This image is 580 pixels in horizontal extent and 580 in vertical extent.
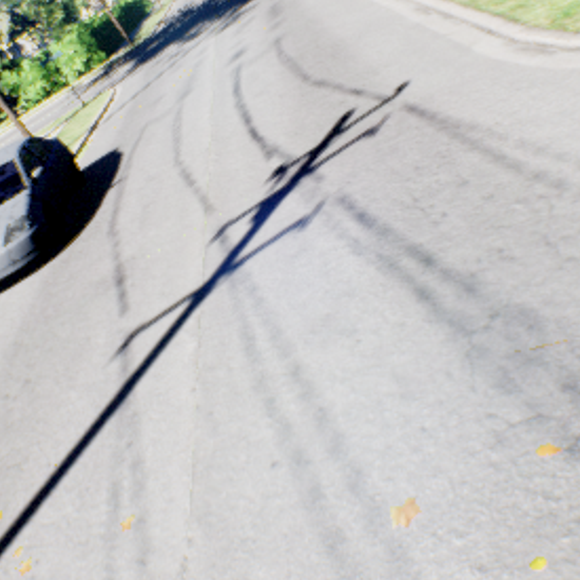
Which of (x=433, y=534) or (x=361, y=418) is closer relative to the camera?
(x=433, y=534)

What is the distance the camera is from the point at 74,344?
25.6ft

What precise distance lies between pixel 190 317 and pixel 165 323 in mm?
355

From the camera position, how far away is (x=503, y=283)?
15.4 ft

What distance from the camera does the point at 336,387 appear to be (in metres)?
4.82

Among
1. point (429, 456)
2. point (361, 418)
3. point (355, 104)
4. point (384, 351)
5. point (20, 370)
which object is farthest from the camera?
point (355, 104)

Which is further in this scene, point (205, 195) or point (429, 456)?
point (205, 195)

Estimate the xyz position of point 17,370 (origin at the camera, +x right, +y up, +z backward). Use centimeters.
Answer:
(-324, -89, -813)

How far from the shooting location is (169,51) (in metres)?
25.3

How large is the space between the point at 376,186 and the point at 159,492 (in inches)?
138

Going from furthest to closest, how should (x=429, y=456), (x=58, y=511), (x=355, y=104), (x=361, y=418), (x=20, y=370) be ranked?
(x=355, y=104)
(x=20, y=370)
(x=58, y=511)
(x=361, y=418)
(x=429, y=456)

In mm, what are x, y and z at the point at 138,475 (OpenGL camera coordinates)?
(-1139, -1313, -5283)

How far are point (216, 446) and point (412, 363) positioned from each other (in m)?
1.52

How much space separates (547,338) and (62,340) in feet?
18.9

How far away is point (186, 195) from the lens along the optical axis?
9869 millimetres

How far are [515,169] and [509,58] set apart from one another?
8.46 feet

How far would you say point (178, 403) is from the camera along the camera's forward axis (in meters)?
5.72

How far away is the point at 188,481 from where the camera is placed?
4.92 meters

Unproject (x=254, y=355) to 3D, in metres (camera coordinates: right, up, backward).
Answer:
(-0.31, -0.48, -5.64)

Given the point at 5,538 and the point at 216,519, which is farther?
the point at 5,538

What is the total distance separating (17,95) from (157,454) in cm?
3929

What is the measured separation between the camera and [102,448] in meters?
5.83

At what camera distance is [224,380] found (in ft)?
18.4
